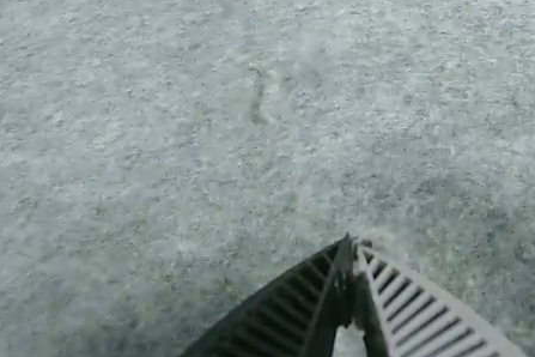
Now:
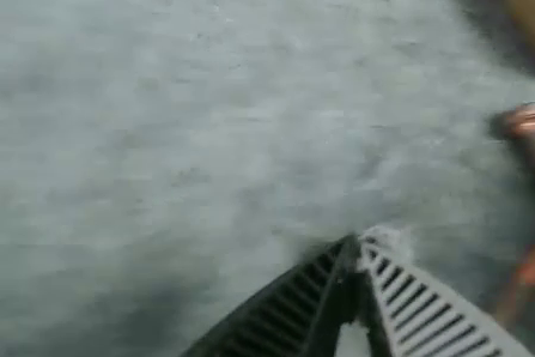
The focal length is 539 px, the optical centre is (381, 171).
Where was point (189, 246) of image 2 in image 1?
[442, 224]
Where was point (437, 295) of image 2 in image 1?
on the gripper
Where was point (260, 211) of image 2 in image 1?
[516, 211]
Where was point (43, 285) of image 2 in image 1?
[304, 223]
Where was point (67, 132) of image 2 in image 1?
[346, 103]
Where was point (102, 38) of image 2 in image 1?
[387, 37]
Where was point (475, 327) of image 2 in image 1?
on the gripper
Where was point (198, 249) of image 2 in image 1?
[449, 230]
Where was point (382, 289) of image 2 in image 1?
on the gripper
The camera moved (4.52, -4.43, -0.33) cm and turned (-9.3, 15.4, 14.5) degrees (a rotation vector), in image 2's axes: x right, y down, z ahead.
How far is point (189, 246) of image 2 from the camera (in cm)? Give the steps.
In image 1: (442, 224)
Lens distortion: small
Without the rotation = (442, 224) rotated by (9.3, -15.4, -14.5) degrees = (298, 138)
Shift in x = 298 - 189 = 109 px
Pixels from centre = 298 - 381 = -83 px
Depth = (focal length * move right - pixels from centre * move ahead) / shift = (539 * 4.52 - (-83) * (-0.33)) / 109 = (2436.28 - 27.39) / 109 = 2408.89 / 109 = 22.1 cm
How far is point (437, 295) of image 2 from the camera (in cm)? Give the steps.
In image 1: it moves with the camera, so can't triangulate
Estimated depth: about 10.7 cm
